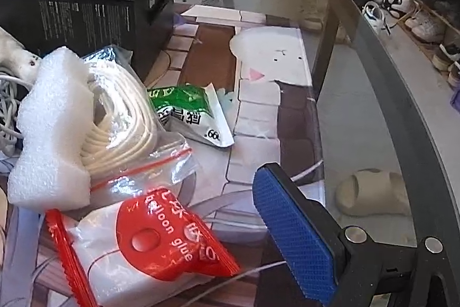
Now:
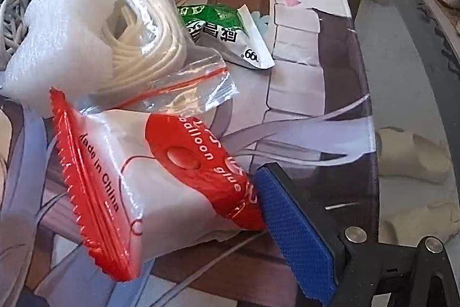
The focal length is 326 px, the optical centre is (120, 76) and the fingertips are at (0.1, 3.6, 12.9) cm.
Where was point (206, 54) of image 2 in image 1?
[173, 139]
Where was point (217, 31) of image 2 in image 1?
[183, 116]
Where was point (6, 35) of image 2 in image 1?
out of view
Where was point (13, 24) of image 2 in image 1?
[3, 103]
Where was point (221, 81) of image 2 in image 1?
[186, 160]
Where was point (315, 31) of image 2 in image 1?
[275, 104]
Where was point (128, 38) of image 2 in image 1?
[106, 125]
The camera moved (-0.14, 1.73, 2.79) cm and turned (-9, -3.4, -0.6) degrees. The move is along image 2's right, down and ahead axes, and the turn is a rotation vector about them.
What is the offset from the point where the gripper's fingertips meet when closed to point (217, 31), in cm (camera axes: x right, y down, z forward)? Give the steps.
In image 1: (183, 116)
Lens distortion: small
With the camera's turn undone = (183, 116) rotated by (9, 3.4, 0.6) degrees = (203, 66)
Parallax in y = 66 - 31 = 35 px
Pixels from centre = 66 - 76 = -10 px
Depth = (focal length * move down - pixels from centre * move ahead) / parallax = (326 * 1.73 - (-10) * 2.79) / 35 = (563.98 - (-27.9)) / 35 = 591.88 / 35 = 16.9 cm
Right of the camera: about 5.2 cm
Down from the camera: about -2.4 cm
From the fingertips = (right, down, depth) - fingertips = (5.2, -2.4, 16.9) - (0.1, 3.6, 12.9) = (5.1, -6.0, 4.0) cm
Between the fingers? no
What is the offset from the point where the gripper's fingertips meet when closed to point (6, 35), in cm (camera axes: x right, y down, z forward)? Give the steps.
In image 1: out of view, so can't triangulate
Depth by eye: about 14.9 cm
Right of the camera: about -5.5 cm
Down from the camera: about -2.0 cm
From the fingertips = (right, down, depth) - fingertips = (-5.5, -2.0, 14.9) - (0.1, 3.6, 12.9) = (-5.6, -5.6, 2.0) cm
Between the fingers? no
